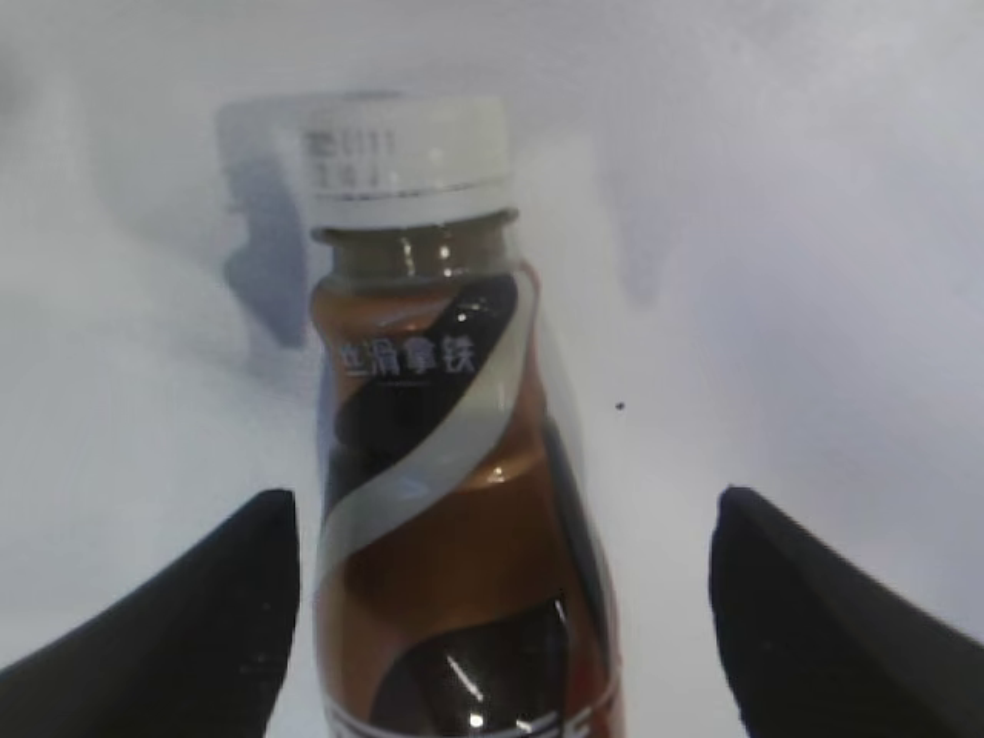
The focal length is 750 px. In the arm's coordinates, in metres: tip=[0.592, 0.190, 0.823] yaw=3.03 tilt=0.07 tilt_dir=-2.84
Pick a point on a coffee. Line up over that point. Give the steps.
Coffee: pixel (448, 509)
Going straight down, the gripper lands at: (507, 543)
Offset right in the image ≈ -0.010 m
Offset up in the image ≈ 0.007 m
Image right, in the arm's axes = (cos(yaw), sin(yaw)) = (cos(3.03), sin(3.03)) = (-0.994, 0.111)
Image up, in the arm's axes = (-sin(yaw), cos(yaw)) = (-0.111, -0.994)
Move = offset right · image right + offset up · image up = -0.010 · (-0.994, 0.111) + 0.007 · (-0.111, -0.994) = (0.009, -0.008) m
Goal = tip + move = (0.592, 0.190) + (0.009, -0.008) = (0.601, 0.182) m
Distance to move = √(0.009² + (-0.008)²) = 0.012 m
Lined up before moving (within 0.02 m)? 0.012 < 0.02, so yes
